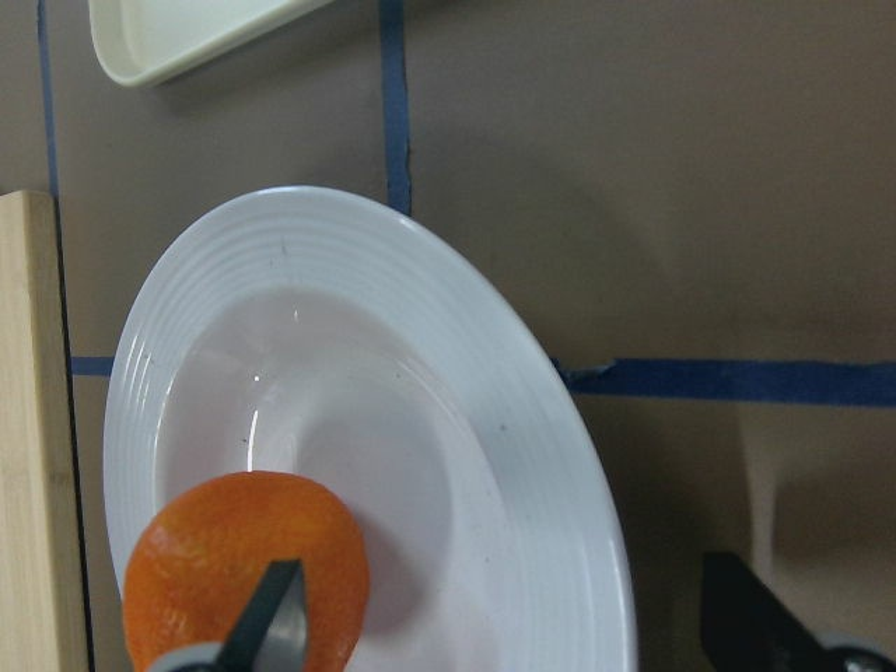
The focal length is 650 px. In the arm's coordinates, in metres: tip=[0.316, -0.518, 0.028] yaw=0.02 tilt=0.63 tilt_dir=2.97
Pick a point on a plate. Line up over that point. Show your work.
Plate: pixel (310, 336)
Spot straight below the gripper: (507, 565)
Gap right in the picture: about -0.077 m
Gap up in the picture: about 0.059 m
Picture right, in the arm's axes = (cos(yaw), sin(yaw)) = (cos(0.02), sin(0.02)) = (1.000, 0.020)
Picture up, in the arm's axes = (-sin(yaw), cos(yaw)) = (-0.020, 1.000)
Move = gap right * picture right + gap up * picture up = -0.077 * (1.000, 0.020) + 0.059 * (-0.020, 1.000) = (-0.078, 0.057) m
Target = tip + move = (0.316, -0.518) + (-0.078, 0.057) = (0.238, -0.461) m
Distance to move = sqrt((-0.078)^2 + 0.057^2) = 0.097 m
Lined up before moving (within 0.02 m)? 0.097 >= 0.02, so no
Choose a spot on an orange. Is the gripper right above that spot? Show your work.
Orange: pixel (200, 559)
Spot straight below the gripper: (507, 565)
Gap right in the picture: about -0.078 m
Gap up in the picture: about -0.003 m
Picture right, in the arm's axes = (cos(yaw), sin(yaw)) = (cos(0.02), sin(0.02)) = (1.000, 0.020)
Picture up, in the arm's axes = (-sin(yaw), cos(yaw)) = (-0.020, 1.000)
Move = gap right * picture right + gap up * picture up = -0.078 * (1.000, 0.020) + (-0.003) * (-0.020, 1.000) = (-0.078, -0.005) m
Target = tip + move = (0.316, -0.518) + (-0.078, -0.005) = (0.238, -0.523) m
Distance to move = sqrt((-0.078)^2 + (-0.005)^2) = 0.078 m
Lined up (within 0.02 m)? 0.078 >= 0.02, so no
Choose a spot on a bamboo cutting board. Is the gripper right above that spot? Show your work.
Bamboo cutting board: pixel (42, 591)
Spot straight below the gripper: (507, 565)
Gap right in the picture: about -0.324 m
Gap up in the picture: about -0.083 m
Picture right, in the arm's axes = (cos(yaw), sin(yaw)) = (cos(0.02), sin(0.02)) = (1.000, 0.020)
Picture up, in the arm's axes = (-sin(yaw), cos(yaw)) = (-0.020, 1.000)
Move = gap right * picture right + gap up * picture up = -0.324 * (1.000, 0.020) + (-0.083) * (-0.020, 1.000) = (-0.322, -0.089) m
Target = tip + move = (0.316, -0.518) + (-0.322, -0.089) = (-0.006, -0.607) m
Distance to move = sqrt((-0.322)^2 + (-0.089)^2) = 0.334 m
Lined up (within 0.02 m)? 0.334 >= 0.02, so no
